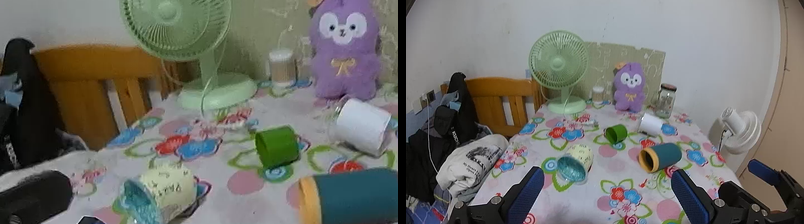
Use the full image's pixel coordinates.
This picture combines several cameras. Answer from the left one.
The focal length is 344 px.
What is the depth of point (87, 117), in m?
1.033
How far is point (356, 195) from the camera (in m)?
0.324
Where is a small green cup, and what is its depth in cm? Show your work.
Pixel: (275, 147)
Opposite edges: (273, 127), (283, 166)
Span in pixels = sqrt((283 - 273)**2 + (166 - 127)**2) = 40 px
Actual span ~ 5.5 cm
Depth = focal length * actual span / span in pixels = 344 * 5.5 / 40 = 47.3 cm
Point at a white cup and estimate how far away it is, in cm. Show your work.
Pixel: (363, 126)
Opposite edges: (353, 147), (371, 104)
Span in pixels = sqrt((371 - 353)**2 + (147 - 104)**2) = 47 px
Actual span ~ 6.5 cm
Depth = focal length * actual span / span in pixels = 344 * 6.5 / 47 = 47.6 cm
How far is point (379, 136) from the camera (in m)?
0.432
